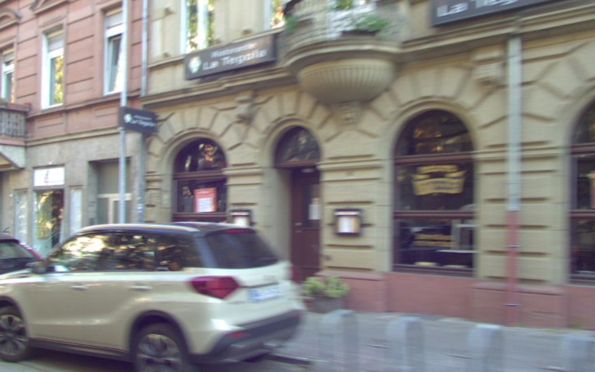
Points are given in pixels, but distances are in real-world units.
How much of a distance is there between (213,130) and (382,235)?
432 centimetres

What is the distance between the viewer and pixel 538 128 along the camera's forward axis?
8.56 m

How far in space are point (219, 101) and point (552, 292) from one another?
712 centimetres

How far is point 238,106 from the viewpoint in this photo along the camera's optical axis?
38.5 ft

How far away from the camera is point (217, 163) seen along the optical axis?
515 inches

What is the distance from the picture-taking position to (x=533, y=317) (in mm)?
8406

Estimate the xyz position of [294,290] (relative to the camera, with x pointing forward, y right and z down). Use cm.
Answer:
(607, -4, 107)

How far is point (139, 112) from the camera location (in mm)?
12672

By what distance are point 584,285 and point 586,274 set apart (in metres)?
0.22

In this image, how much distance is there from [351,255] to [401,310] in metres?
1.21

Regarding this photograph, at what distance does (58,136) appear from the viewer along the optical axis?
15324mm

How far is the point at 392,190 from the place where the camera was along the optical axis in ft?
33.3

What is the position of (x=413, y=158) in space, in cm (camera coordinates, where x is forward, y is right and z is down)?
(996, 191, -43)

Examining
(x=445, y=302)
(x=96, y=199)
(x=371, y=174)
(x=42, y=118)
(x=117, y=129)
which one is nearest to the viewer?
(x=445, y=302)

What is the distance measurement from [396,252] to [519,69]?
11.1 ft

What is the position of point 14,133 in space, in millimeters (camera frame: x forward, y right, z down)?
(16265, -8296, -1495)

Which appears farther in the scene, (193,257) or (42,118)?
(42,118)

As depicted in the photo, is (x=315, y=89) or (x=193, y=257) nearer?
(x=193, y=257)

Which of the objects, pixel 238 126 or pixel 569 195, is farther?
pixel 238 126

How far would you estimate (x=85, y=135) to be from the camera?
14599 millimetres

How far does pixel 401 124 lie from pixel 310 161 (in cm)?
202

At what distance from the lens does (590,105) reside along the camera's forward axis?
8.58m

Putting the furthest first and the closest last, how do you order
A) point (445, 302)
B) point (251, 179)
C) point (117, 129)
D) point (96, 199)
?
point (96, 199)
point (117, 129)
point (251, 179)
point (445, 302)
